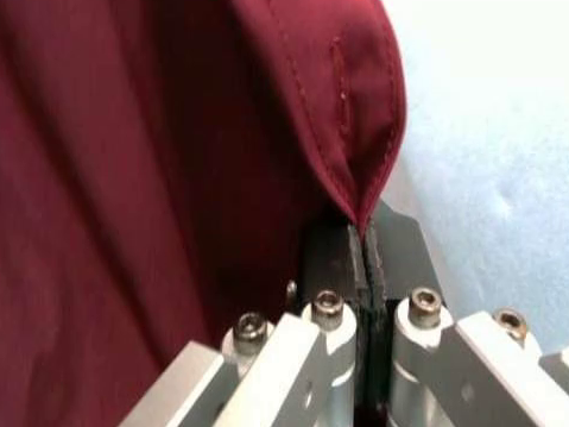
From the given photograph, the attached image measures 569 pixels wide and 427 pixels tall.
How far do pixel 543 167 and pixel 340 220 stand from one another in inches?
10.89

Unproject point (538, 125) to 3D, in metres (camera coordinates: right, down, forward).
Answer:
(0.216, -0.056, 0.310)

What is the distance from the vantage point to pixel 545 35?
0.305 metres

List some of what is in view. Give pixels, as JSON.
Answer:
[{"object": "shirt", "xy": [347, 104]}]

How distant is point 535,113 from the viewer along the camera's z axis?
312 mm

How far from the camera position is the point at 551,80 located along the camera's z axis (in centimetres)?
30.2

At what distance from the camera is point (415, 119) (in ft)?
1.340

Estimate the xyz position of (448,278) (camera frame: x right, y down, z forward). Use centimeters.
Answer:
(16.5, 4.9, 37.5)

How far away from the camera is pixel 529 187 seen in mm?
316

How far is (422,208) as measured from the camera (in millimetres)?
400

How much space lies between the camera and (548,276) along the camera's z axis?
304 millimetres

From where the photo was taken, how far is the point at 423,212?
399 mm
